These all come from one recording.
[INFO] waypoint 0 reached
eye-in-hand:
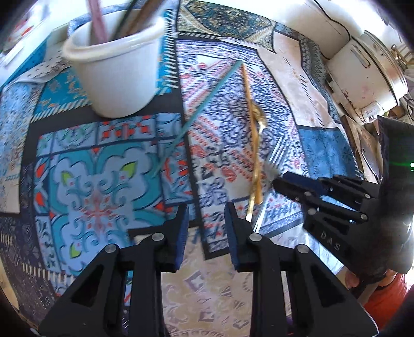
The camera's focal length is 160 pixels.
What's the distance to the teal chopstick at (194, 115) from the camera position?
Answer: approx. 6.8 inches
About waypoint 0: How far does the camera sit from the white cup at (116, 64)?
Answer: approx. 3.3 inches
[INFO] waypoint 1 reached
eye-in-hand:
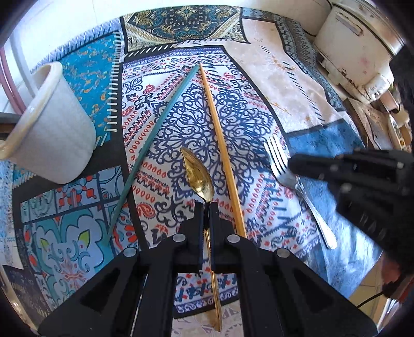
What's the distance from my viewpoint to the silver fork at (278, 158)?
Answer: approx. 6.2 inches
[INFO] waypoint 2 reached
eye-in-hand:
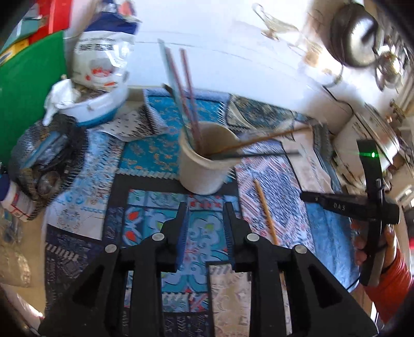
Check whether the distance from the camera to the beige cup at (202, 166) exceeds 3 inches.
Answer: yes
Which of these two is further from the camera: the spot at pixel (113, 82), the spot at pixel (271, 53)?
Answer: the spot at pixel (271, 53)
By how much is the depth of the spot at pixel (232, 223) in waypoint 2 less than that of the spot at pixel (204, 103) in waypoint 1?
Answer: 3.2 inches
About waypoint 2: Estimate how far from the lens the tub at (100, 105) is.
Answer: approx. 9.0 inches
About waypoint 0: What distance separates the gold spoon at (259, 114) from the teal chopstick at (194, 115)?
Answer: approx. 3.5 inches
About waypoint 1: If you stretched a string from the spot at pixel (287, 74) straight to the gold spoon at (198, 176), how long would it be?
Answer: approx. 9.8 inches
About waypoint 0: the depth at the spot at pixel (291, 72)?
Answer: approx. 10.7 inches
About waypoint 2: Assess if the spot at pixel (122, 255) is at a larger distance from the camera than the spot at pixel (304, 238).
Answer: no
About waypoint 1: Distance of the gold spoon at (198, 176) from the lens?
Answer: approx. 5.0 inches
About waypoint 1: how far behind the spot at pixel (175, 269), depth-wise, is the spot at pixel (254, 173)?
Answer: approx. 3.4 inches
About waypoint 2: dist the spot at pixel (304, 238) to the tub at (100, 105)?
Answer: approx. 19.1 inches
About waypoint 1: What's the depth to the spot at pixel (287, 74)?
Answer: approx. 8.8 inches
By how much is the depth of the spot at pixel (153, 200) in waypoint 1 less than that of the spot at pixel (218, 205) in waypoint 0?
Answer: 0.9 inches
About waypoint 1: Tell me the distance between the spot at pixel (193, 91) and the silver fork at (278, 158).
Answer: approx. 4.9 inches
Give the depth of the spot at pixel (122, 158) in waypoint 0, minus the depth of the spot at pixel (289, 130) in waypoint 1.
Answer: -1.4 inches
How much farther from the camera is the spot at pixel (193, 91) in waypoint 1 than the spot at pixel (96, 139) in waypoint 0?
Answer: 1.6 inches
